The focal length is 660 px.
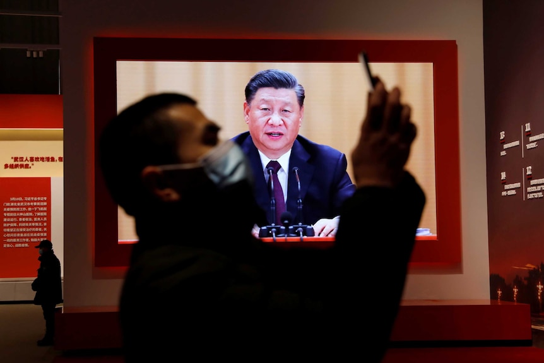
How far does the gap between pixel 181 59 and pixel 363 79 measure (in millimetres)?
1879

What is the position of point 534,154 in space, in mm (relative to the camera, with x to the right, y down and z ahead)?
(2478, -256, 6195)

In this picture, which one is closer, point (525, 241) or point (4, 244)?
point (525, 241)

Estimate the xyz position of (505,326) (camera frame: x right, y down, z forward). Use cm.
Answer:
(222, 138, 625)

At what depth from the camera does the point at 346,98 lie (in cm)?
666

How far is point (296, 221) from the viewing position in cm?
653

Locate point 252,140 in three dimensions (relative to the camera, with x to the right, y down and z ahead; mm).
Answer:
(-195, -415, 6641)

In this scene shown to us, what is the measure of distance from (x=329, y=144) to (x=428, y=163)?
1.06 m

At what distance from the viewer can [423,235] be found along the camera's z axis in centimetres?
683

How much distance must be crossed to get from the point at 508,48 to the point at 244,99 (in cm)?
272

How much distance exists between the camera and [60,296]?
26.7 ft

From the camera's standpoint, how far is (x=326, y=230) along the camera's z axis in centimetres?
646

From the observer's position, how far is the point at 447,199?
681 cm

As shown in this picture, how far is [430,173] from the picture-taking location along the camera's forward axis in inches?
268

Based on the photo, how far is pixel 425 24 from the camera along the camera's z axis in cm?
695

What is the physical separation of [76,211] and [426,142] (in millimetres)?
3646

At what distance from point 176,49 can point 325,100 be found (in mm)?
1593

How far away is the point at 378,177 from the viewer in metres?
0.90

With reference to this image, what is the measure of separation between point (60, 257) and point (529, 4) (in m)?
10.5

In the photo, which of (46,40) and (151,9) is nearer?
(151,9)

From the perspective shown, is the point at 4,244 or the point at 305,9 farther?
the point at 4,244
